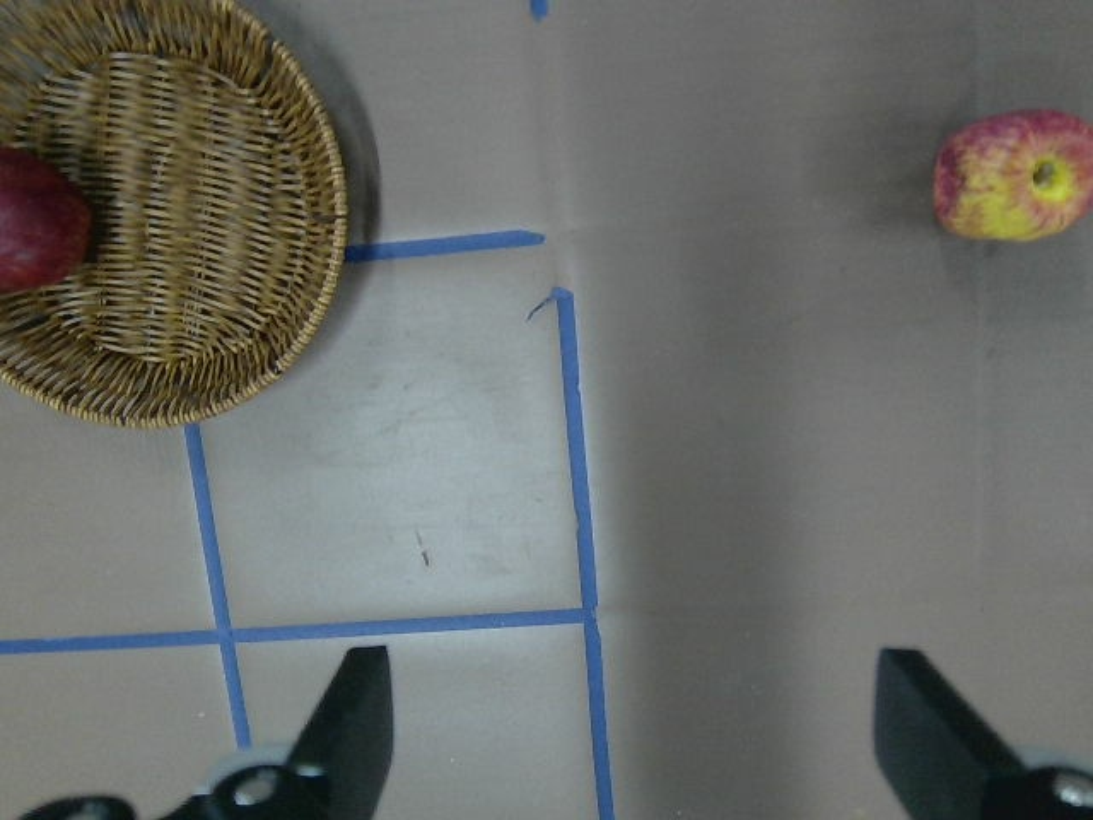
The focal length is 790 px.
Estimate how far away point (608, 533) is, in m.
0.483
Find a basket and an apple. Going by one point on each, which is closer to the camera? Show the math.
Basket: at (188, 123), depth ≈ 44.7 cm
Apple: at (1011, 171), depth ≈ 37.7 cm
Comparison: 37.7 < 44.7
Closer: apple
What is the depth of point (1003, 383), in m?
0.457
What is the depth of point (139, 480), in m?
0.490
